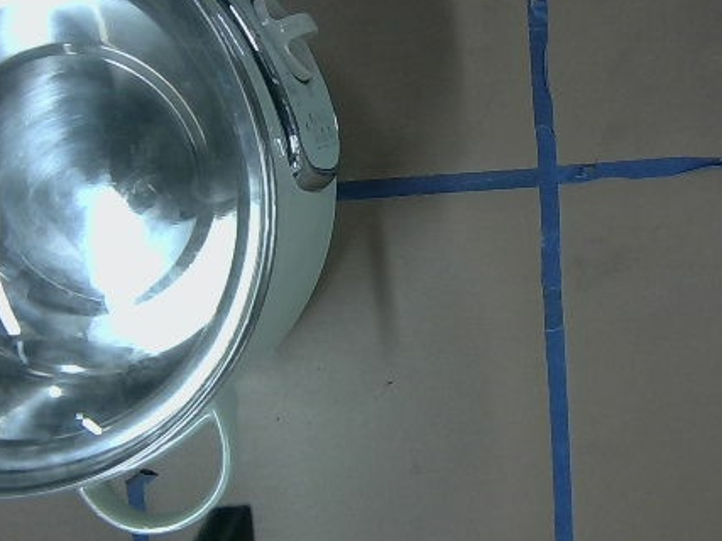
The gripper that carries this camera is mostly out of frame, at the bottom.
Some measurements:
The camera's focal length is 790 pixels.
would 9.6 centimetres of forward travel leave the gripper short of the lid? yes
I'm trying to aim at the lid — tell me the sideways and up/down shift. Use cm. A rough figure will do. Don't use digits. left eighteen centimetres and up six centimetres
